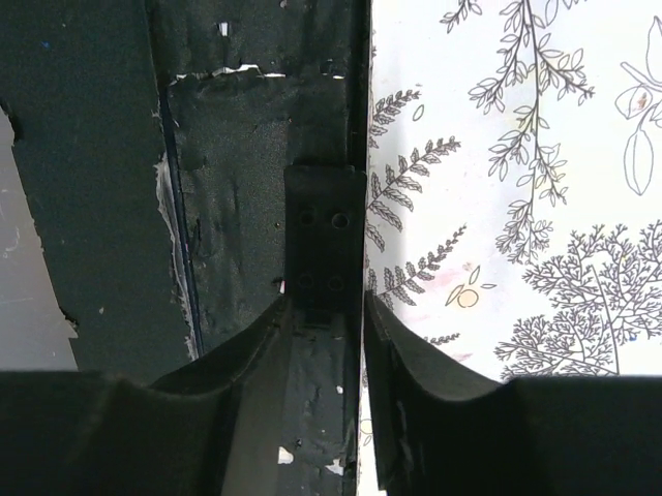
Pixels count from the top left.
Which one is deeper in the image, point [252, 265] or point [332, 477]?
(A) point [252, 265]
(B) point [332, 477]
B
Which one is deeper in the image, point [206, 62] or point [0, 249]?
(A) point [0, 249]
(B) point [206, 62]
A
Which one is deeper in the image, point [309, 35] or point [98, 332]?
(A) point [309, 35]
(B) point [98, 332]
B
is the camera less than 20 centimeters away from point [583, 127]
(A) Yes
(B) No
A
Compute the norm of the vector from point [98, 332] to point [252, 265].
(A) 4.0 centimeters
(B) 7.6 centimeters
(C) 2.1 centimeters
B
